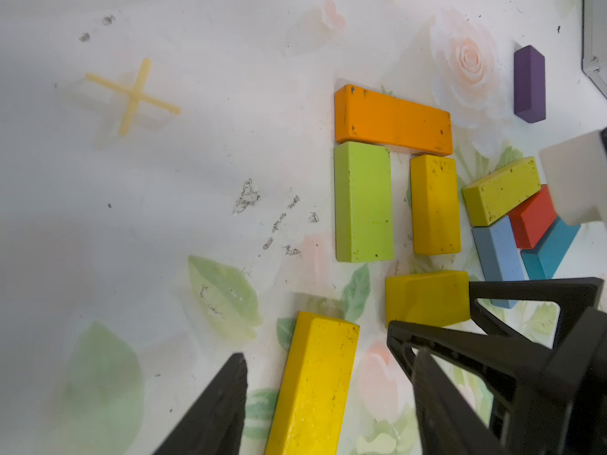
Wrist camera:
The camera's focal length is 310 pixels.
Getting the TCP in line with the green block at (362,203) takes 16mm to the right and 12mm up.
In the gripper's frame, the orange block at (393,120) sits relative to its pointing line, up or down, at 45mm up.
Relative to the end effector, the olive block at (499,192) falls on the right.
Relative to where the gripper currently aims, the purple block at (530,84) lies 178mm to the right and 49mm up.
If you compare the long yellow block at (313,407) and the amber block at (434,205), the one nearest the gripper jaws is the long yellow block.
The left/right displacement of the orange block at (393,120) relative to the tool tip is 35mm to the right.
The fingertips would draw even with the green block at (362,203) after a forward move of 82mm.
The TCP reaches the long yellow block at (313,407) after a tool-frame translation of 9mm to the left, 54mm down and 22mm forward.
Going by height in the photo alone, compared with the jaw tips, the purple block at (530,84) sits higher.
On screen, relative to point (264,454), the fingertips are higher.
